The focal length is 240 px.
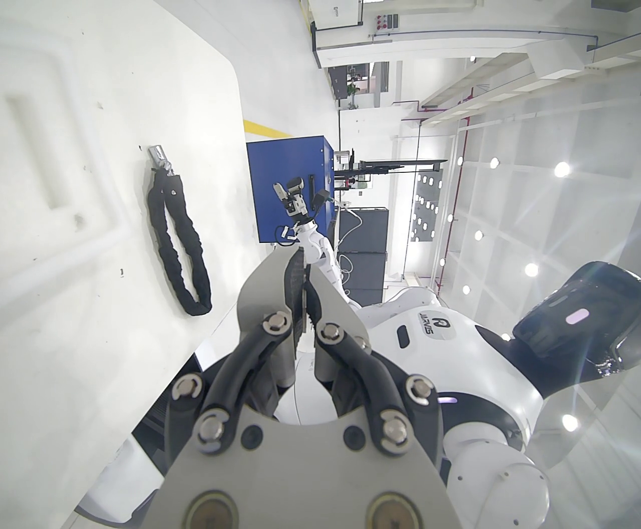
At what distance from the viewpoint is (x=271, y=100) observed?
2.608 meters

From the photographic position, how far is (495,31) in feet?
11.762

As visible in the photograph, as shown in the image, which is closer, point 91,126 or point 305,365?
point 91,126

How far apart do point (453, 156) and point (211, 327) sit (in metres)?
7.919

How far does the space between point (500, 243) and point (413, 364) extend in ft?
19.521

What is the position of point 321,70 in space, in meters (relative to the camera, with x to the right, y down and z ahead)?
(0.350, -4.669, 5.470)

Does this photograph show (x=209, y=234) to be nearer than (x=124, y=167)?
No

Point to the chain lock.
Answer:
(190, 240)

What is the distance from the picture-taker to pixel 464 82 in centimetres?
521.8

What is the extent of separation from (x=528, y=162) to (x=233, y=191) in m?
5.873

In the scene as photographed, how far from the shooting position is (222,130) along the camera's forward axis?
0.572 m

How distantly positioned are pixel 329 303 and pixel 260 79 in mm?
2920

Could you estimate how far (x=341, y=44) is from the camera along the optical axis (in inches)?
178.04

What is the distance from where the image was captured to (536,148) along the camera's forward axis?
157.81 inches

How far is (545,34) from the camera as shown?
333.3cm

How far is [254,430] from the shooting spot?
61mm

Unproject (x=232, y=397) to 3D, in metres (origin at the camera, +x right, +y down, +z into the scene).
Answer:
(-0.021, 0.037, 0.068)

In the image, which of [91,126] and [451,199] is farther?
[451,199]
